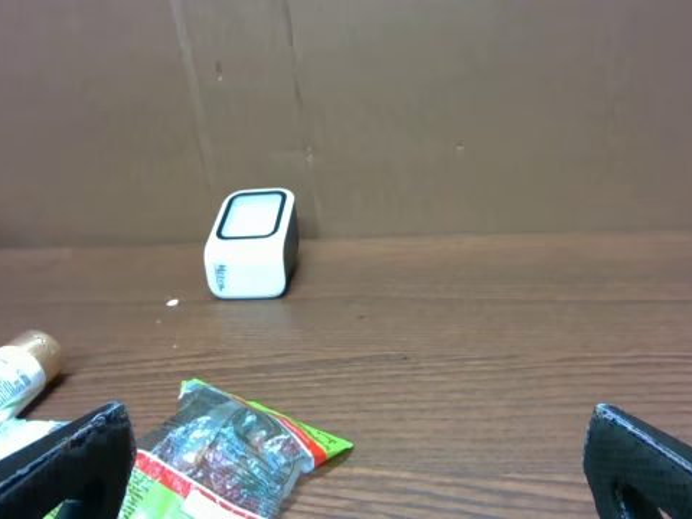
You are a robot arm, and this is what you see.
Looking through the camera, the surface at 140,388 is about 40.5 centimetres away.
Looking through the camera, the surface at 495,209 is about 60.3 centimetres away.
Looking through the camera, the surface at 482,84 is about 54.3 centimetres away.
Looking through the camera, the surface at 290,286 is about 54.1 centimetres away.
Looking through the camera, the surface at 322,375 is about 39.5 centimetres away.
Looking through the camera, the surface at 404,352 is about 41.1 centimetres away.
